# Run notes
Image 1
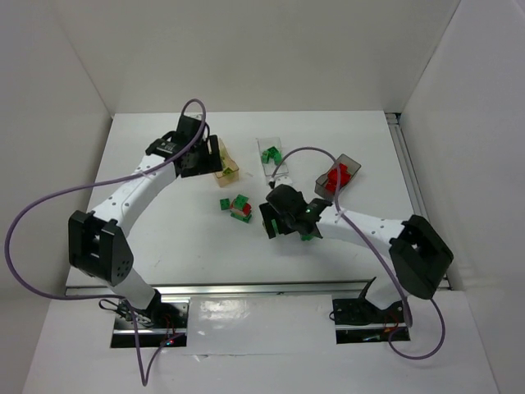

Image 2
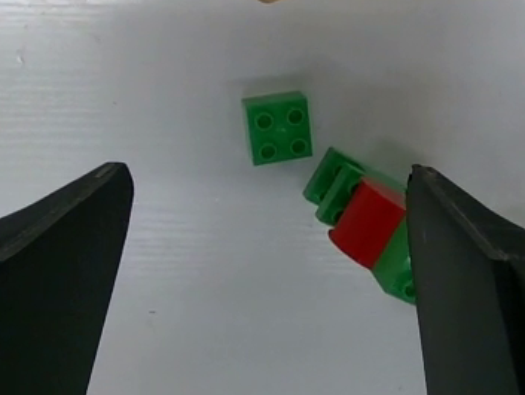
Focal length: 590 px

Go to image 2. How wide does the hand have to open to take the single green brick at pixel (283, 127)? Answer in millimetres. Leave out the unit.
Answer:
31
